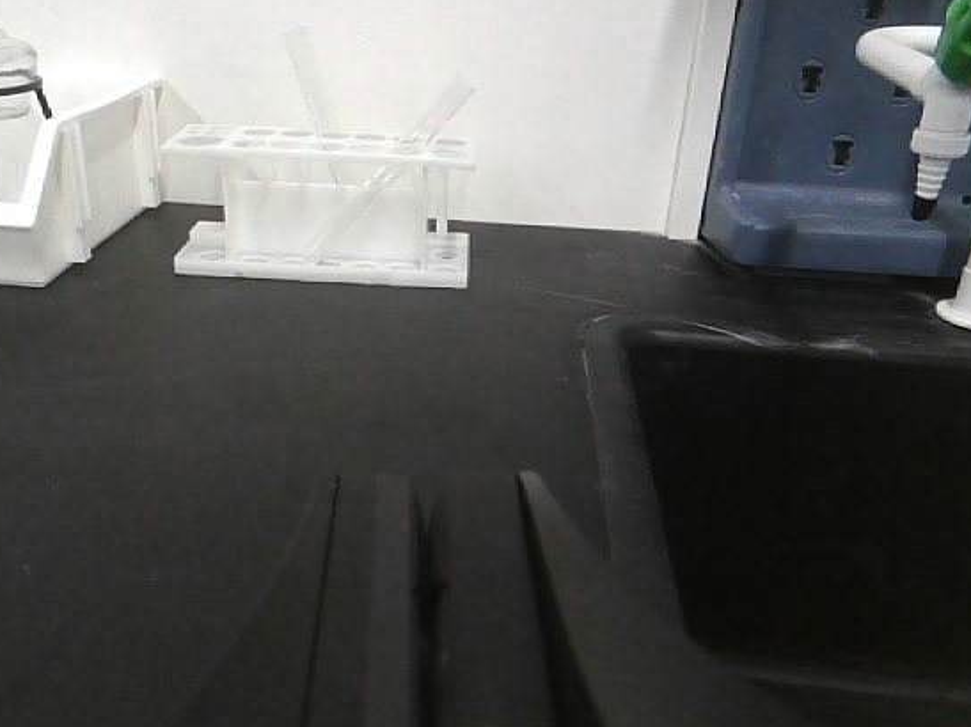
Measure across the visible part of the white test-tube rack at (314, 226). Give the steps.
Actual span ≈ 10.7 cm
Endpoints: (312, 281), (319, 134)
Apparent span = √((319 − 312)² + (281 − 134)²) = 147 px
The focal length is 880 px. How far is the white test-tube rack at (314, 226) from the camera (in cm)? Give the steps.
Distance from the camera = focal length × actual span / apparent span = 880 × 10.7 / 147 = 64.1 cm
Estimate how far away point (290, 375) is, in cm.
51.8
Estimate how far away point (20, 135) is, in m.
0.651
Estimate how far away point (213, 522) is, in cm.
39.5
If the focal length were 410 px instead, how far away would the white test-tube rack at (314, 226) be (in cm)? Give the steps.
Distance from the camera = focal length × actual span / apparent span = 410 × 10.7 / 147 = 29.8 cm
